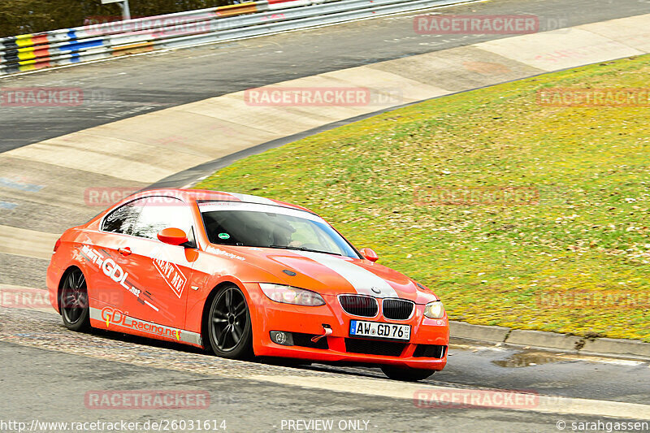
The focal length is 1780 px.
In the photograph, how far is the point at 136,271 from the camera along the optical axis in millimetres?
16094

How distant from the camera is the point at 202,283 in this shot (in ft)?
48.4

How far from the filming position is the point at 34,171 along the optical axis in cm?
3537

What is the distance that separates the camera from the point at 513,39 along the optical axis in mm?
58562

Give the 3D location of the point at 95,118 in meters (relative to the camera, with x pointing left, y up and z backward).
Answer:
(5.64, 2.41, -43.69)

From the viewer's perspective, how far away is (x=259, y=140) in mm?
41219

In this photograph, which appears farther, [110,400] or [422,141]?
[422,141]

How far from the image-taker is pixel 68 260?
18109 millimetres

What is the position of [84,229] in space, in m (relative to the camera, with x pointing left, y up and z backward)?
(2.49, -0.13, -18.39)

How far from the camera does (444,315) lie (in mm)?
15406

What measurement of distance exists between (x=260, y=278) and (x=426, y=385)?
1.56 metres

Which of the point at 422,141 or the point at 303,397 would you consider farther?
the point at 422,141

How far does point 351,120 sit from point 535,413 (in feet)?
107

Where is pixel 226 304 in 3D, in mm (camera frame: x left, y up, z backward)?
(801, -712, -14437)

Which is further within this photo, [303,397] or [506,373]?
[506,373]

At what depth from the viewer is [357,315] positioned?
14117 mm

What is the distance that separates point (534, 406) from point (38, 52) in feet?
147

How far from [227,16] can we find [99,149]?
24554 millimetres

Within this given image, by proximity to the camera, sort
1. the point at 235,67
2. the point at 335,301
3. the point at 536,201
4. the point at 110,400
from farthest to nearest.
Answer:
the point at 235,67, the point at 536,201, the point at 335,301, the point at 110,400

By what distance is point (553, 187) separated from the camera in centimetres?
2950

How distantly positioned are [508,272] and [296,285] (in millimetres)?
9057

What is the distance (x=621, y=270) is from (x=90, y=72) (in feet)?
113

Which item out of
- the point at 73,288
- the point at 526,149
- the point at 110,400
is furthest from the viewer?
the point at 526,149
